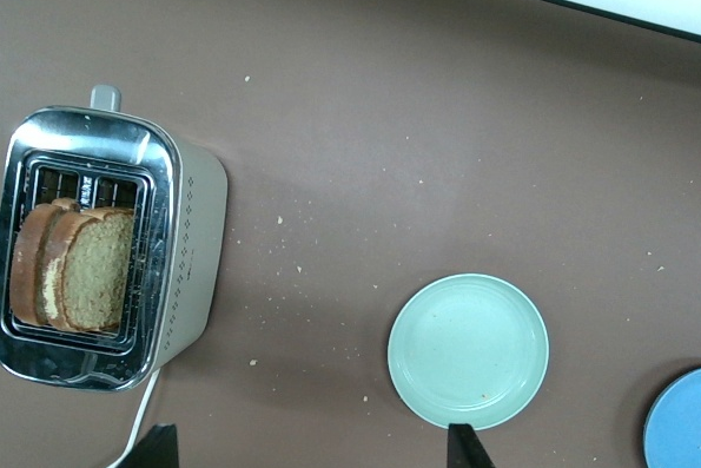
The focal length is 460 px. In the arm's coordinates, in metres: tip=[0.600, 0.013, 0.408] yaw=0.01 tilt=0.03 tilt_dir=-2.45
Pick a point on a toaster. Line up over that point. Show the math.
Toaster: pixel (99, 156)
Going straight down, the gripper lands at: (342, 275)
Error right in the picture: about -0.200 m
Error up in the picture: about 0.132 m
Picture right, in the arm's axes = (cos(yaw), sin(yaw)) = (cos(0.01), sin(0.01)) = (1.000, 0.010)
Picture up, in the arm's axes = (-sin(yaw), cos(yaw)) = (-0.010, 1.000)
Move = error right * picture right + error up * picture up = -0.200 * (1.000, 0.010) + 0.132 * (-0.010, 1.000) = (-0.201, 0.130) m
Target = tip + move = (0.600, 0.013) + (-0.201, 0.130) = (0.399, 0.143) m
Distance to move = sqrt((-0.201)^2 + 0.130^2) = 0.239 m
Lined up already (within 0.02 m)? 0.239 >= 0.02, so no
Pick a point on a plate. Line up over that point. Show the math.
Plate: pixel (469, 338)
Going straight down, the gripper lands at: (342, 275)
Error right in the picture: about 0.159 m
Error up in the picture: about -0.082 m
Picture right, in the arm's axes = (cos(yaw), sin(yaw)) = (cos(0.01), sin(0.01)) = (1.000, 0.010)
Picture up, in the arm's axes = (-sin(yaw), cos(yaw)) = (-0.010, 1.000)
Move = error right * picture right + error up * picture up = 0.159 * (1.000, 0.010) + (-0.082) * (-0.010, 1.000) = (0.160, -0.080) m
Target = tip + move = (0.600, 0.013) + (0.160, -0.080) = (0.760, -0.067) m
Distance to move = sqrt(0.160^2 + (-0.080)^2) = 0.179 m
Lined up already (within 0.02 m)? 0.179 >= 0.02, so no
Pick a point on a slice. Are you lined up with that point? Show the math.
Slice: pixel (86, 256)
Going straight down, the gripper lands at: (342, 275)
Error right in the picture: about -0.202 m
Error up in the picture: about 0.049 m
Picture right, in the arm's axes = (cos(yaw), sin(yaw)) = (cos(0.01), sin(0.01)) = (1.000, 0.010)
Picture up, in the arm's axes = (-sin(yaw), cos(yaw)) = (-0.010, 1.000)
Move = error right * picture right + error up * picture up = -0.202 * (1.000, 0.010) + 0.049 * (-0.010, 1.000) = (-0.202, 0.047) m
Target = tip + move = (0.600, 0.013) + (-0.202, 0.047) = (0.398, 0.060) m
Distance to move = sqrt((-0.202)^2 + 0.047^2) = 0.207 m
Lined up (within 0.02 m)? 0.207 >= 0.02, so no
